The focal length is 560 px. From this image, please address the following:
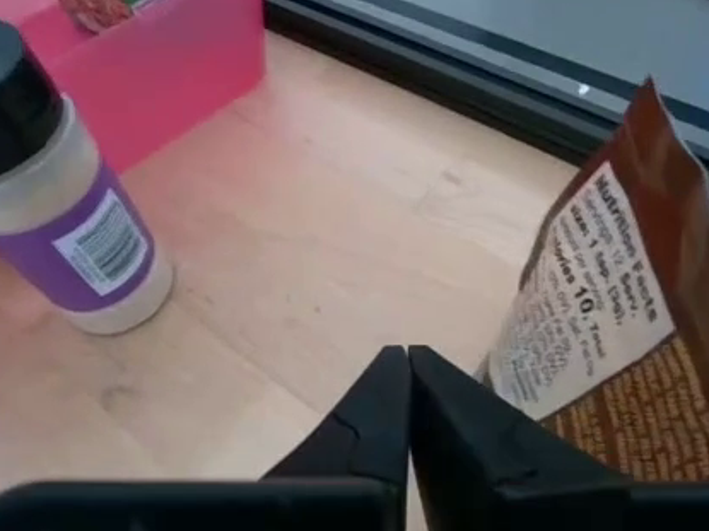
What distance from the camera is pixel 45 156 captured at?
0.153m

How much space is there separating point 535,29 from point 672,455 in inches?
71.74

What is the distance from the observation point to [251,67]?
286 millimetres

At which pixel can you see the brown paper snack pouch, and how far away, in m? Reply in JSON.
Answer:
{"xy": [655, 332], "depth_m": 0.098}

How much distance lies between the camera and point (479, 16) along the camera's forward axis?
5.722ft

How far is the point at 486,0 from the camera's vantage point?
1788mm

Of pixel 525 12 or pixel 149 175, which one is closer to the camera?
pixel 149 175

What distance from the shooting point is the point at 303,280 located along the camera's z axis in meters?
0.229

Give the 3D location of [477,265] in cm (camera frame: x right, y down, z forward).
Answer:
(5.0, 0.0, 22.6)

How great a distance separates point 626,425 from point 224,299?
0.537 feet

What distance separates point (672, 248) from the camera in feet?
0.315

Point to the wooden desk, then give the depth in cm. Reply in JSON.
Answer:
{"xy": [311, 255], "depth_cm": 23.6}

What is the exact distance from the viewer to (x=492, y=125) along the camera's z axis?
265 mm

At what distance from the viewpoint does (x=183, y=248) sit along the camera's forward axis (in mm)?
243

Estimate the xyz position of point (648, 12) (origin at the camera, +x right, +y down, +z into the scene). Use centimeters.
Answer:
(89.3, -76.8, 168.6)

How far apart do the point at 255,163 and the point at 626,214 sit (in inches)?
7.59

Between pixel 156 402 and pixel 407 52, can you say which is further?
pixel 407 52

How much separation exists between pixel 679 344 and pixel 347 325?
0.449ft

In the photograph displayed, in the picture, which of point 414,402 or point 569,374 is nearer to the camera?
point 414,402
